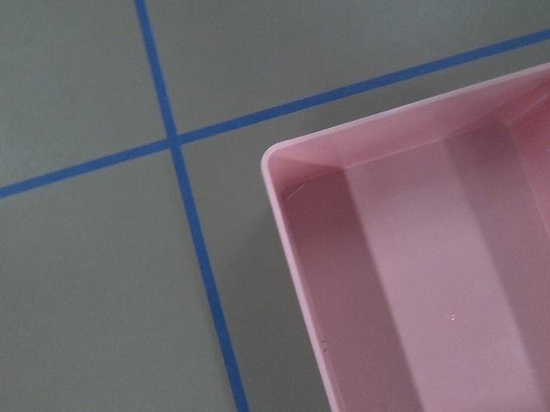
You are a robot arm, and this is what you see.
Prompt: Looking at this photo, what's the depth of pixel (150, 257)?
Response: About 36.1 cm.

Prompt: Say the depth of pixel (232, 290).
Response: About 35.6 cm.

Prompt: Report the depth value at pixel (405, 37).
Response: About 38.6 cm.

